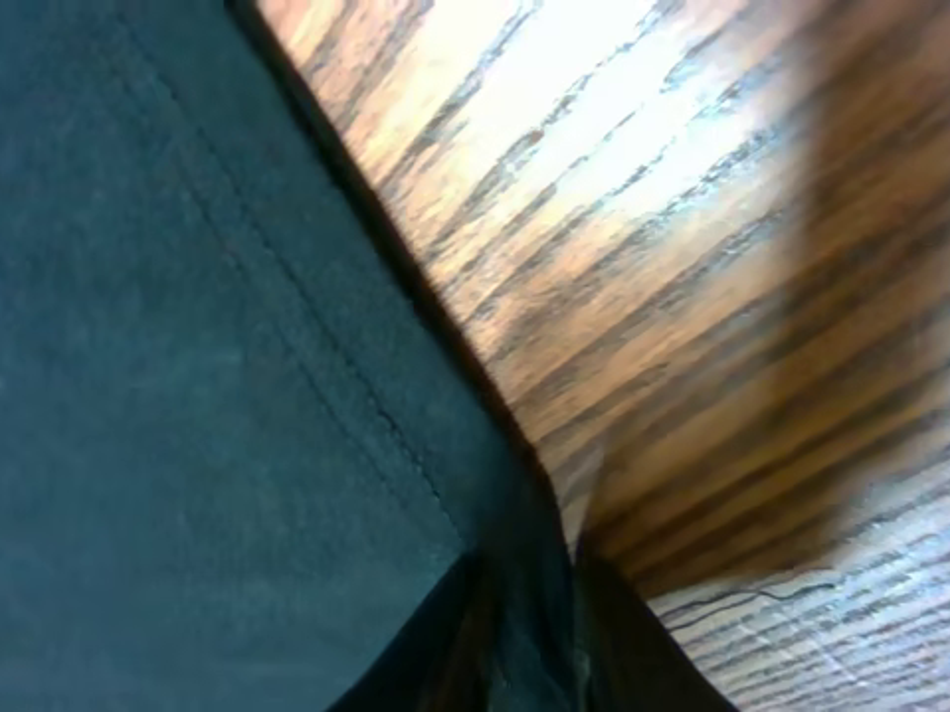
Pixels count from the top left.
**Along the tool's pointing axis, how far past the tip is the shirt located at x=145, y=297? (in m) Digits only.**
0.009

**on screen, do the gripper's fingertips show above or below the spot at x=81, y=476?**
Below.

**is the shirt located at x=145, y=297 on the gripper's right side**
No.

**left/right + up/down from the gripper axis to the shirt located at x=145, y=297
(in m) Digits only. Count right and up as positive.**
[-0.052, 0.042]

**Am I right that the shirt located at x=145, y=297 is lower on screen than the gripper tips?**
No.

